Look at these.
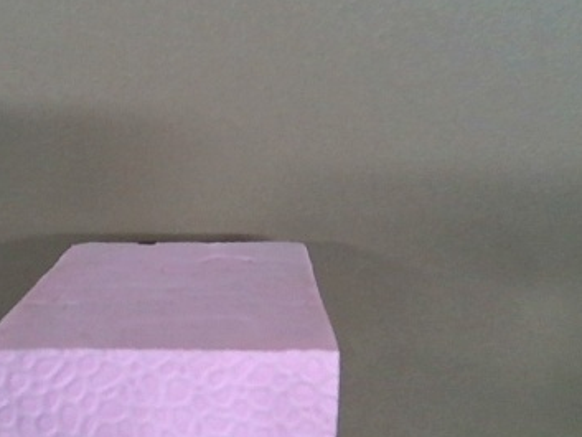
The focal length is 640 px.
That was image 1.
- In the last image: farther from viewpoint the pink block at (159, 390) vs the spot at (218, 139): The spot at (218, 139).
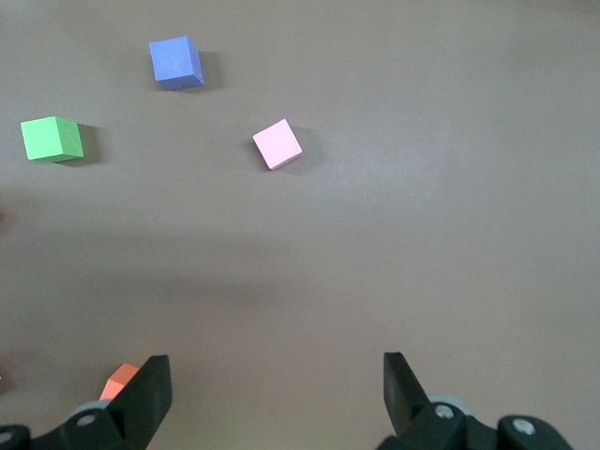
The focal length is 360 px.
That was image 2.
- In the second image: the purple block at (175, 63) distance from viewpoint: 57 centimetres.
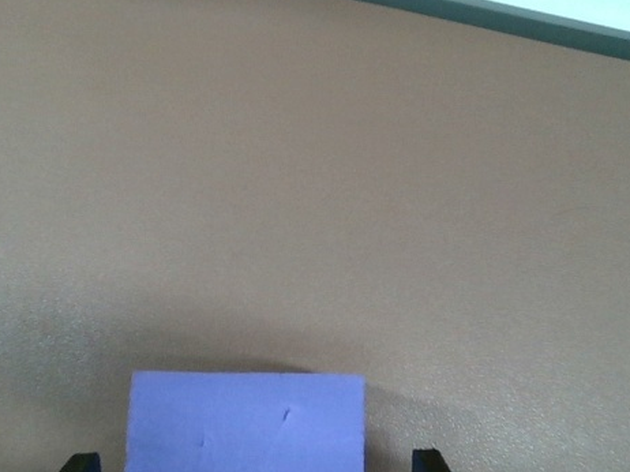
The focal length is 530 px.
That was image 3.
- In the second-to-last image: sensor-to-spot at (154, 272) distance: 66 centimetres.
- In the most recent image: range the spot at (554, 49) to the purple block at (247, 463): 21 centimetres.
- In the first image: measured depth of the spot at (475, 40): 17 centimetres.
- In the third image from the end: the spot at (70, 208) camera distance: 17 centimetres.
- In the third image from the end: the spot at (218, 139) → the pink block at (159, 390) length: 9 centimetres.
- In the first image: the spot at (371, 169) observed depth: 18 centimetres.
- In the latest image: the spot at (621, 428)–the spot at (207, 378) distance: 15 centimetres.
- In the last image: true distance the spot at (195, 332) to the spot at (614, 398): 16 centimetres.
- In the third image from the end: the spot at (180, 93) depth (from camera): 17 centimetres.
